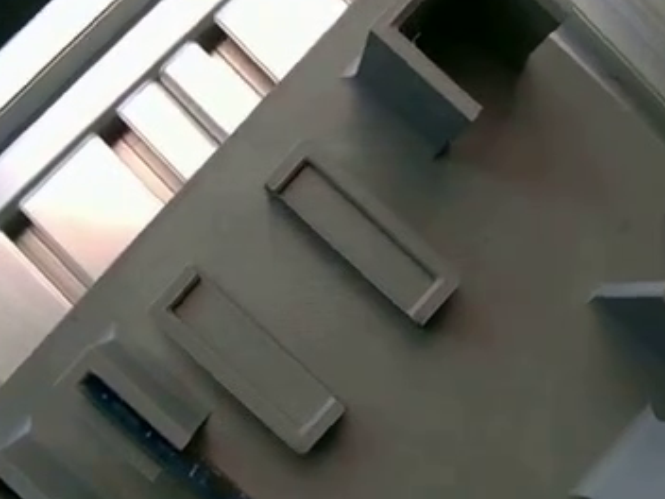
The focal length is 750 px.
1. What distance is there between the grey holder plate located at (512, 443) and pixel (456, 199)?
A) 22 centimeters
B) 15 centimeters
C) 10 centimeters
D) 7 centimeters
D
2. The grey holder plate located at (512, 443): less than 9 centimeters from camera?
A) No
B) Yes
A
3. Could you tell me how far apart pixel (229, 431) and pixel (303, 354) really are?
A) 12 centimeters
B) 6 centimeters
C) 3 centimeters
C
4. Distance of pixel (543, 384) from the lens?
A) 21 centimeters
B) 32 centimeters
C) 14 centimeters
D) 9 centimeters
A
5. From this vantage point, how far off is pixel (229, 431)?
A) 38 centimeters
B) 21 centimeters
B
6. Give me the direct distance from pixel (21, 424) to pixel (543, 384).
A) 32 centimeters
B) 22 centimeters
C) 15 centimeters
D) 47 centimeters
C
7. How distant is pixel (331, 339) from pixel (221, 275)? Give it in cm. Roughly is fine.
4 centimeters
